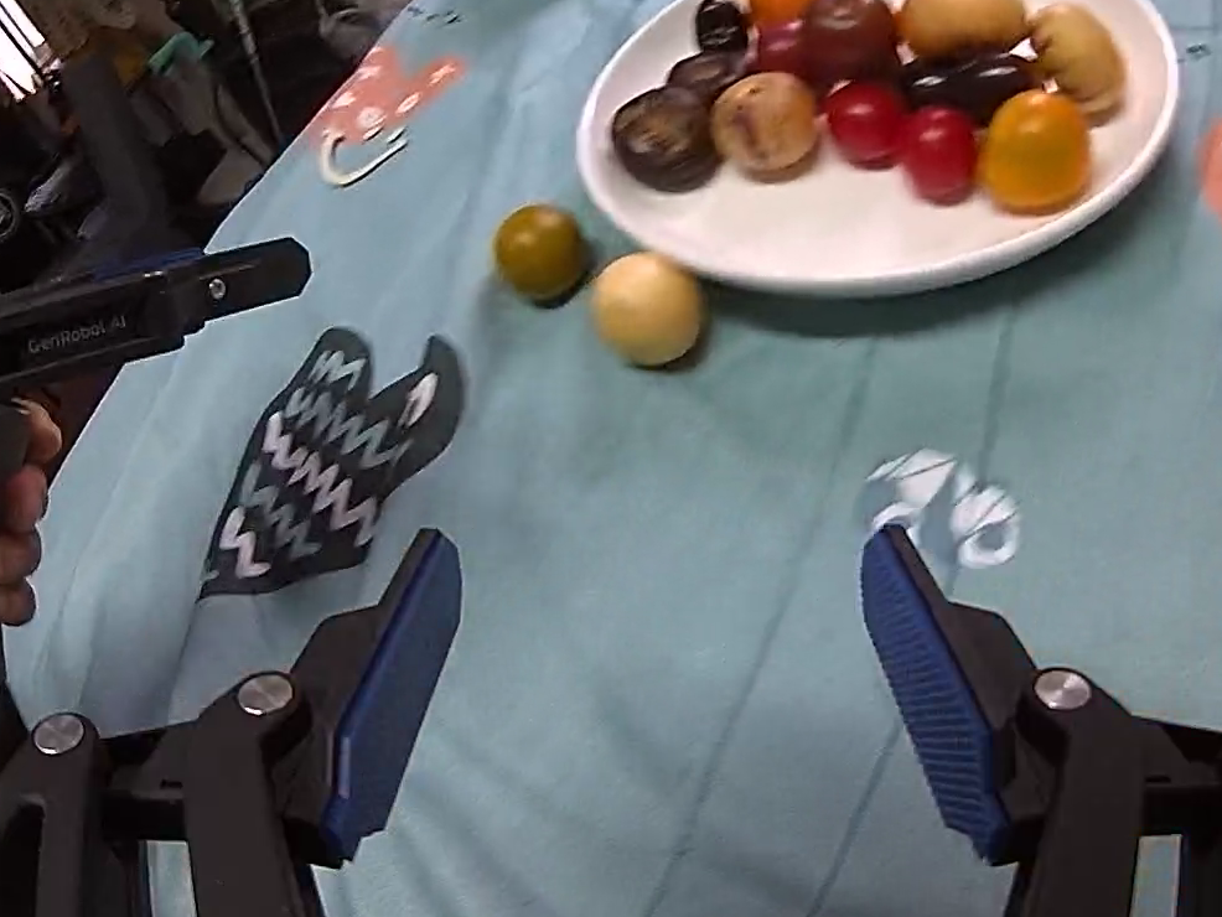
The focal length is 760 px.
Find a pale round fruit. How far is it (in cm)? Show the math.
Position in the image: (645, 295)
Endpoints: (606, 267), (689, 350)
Apparent size = sqrt((689 - 606)^2 + (350 - 267)^2) = 117 px
True size: about 4.0 cm
Depth = focal length * true size / apparent size = 760 * 4.0 / 117 = 26.0 cm
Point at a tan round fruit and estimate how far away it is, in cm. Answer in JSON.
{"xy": [1078, 55], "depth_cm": 23.7}
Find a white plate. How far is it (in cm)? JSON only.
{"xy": [830, 233], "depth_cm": 27.4}
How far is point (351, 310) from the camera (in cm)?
36.0
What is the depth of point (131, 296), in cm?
15.4
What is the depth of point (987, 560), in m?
0.189
